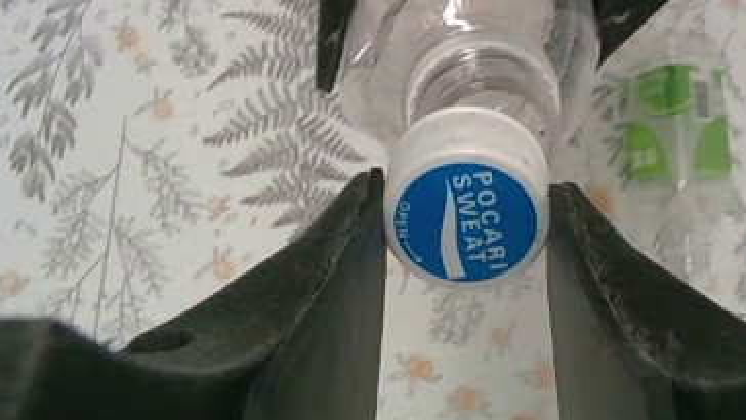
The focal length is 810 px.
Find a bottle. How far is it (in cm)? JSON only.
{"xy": [472, 31], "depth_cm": 18.0}
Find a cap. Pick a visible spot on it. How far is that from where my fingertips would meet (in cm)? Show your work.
Where the fingertips would meet: pixel (470, 199), depth ≈ 14.9 cm
Cap: pixel (468, 169), depth ≈ 13.5 cm
Ahead = object depth - fingertip depth = 13.5 - 14.9 = -1.4 cm
Right of the fingertips ≈ 0.0 cm
Down from the fingertips ≈ -0.7 cm
Distance = √(ahead² + right² + down²) = √((-1.4)² + 0.0² + (-0.7)²) = 1.6 cm
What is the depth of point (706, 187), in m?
0.60
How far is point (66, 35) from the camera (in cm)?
40.7
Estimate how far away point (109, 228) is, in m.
0.40
